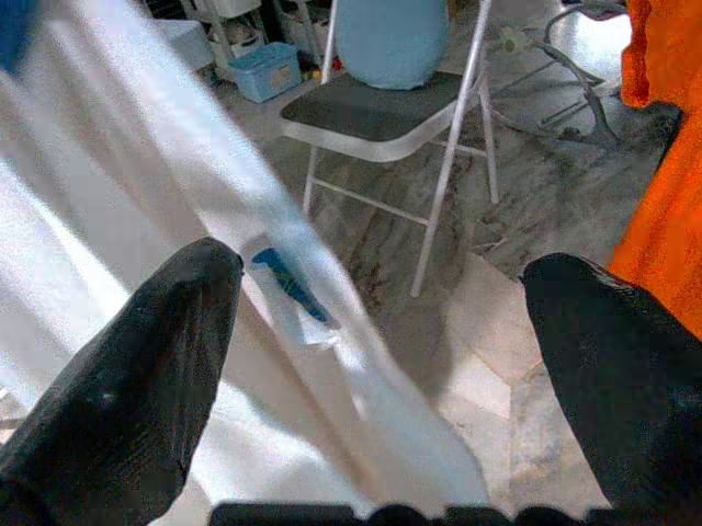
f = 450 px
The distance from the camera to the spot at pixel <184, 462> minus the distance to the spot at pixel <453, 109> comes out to -82.6 cm.
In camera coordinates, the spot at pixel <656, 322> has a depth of 6.9 cm.
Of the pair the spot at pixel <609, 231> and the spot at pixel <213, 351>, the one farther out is the spot at pixel <609, 231>.
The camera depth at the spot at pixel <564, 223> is 112.1 cm.
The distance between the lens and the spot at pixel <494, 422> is 82.1 cm.
